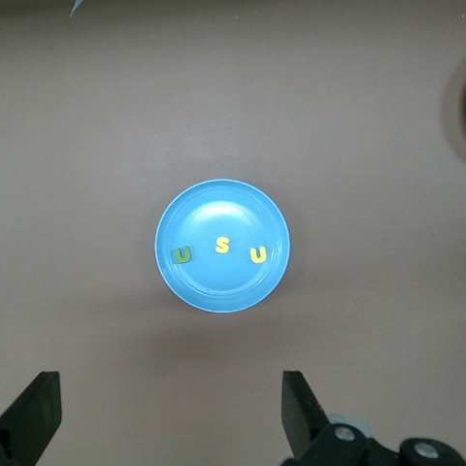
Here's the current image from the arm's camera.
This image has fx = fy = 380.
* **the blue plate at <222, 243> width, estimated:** 19.7 cm
